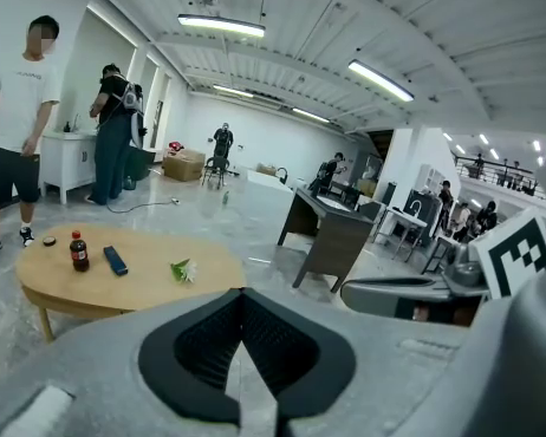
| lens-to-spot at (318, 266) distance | 1.5 meters |
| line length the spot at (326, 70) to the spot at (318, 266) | 3.5 meters |
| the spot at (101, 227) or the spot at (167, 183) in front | The spot at (101, 227) |
